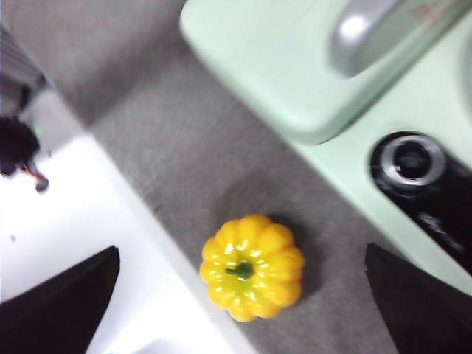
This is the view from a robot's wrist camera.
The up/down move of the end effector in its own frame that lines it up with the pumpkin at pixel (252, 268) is 83 mm down.
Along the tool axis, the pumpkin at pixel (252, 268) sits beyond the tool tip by 104 mm.
